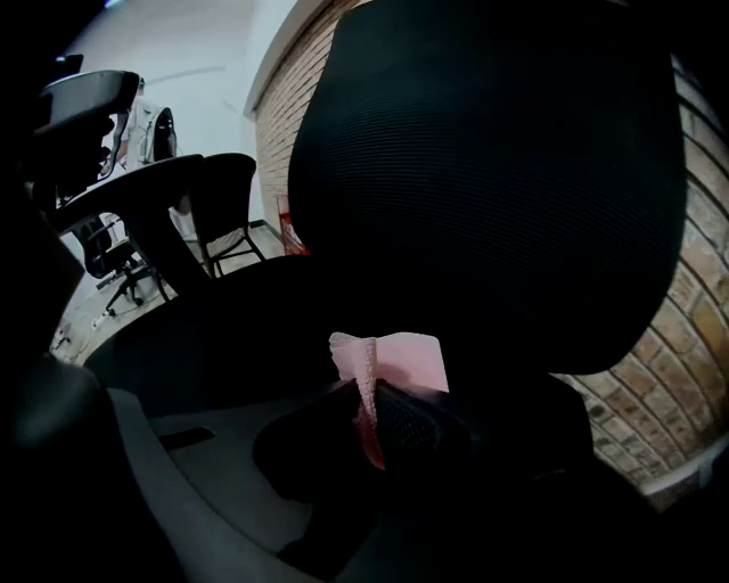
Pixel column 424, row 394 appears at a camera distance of 7.7 cm.
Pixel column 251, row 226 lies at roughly 221.1 cm from the camera.
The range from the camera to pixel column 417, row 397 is 7.3 cm.
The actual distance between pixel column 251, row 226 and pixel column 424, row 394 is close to 296.9 cm.
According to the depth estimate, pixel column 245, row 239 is 63.1 cm from the camera.
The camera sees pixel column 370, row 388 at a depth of 10.0 cm.
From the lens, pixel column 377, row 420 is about 9.8 cm away.
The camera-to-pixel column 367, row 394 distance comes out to 9.9 cm.
